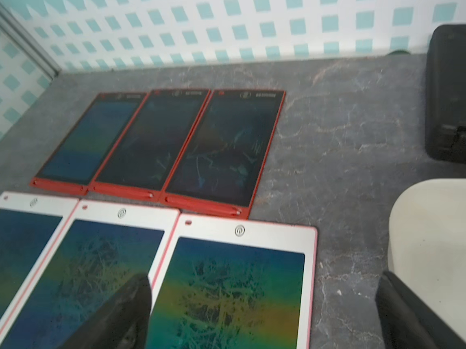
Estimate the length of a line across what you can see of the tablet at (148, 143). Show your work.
Physical size ≈ 21.9 cm
Endpoints: (122, 196), (176, 89)
Size in the image = √((176 − 122)² + (196 − 89)²) = 120 px
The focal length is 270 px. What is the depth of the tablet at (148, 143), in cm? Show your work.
Distance = focal length × physical size ÷ size in the image = 270 × 21.9 ÷ 120 = 49.3 cm
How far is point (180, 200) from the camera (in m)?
0.395
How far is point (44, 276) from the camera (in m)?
0.378
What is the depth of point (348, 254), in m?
0.302
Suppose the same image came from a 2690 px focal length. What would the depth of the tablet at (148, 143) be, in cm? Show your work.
Distance = focal length × physical size ÷ size in the image = 2690 × 21.9 ÷ 120 = 490.9 cm
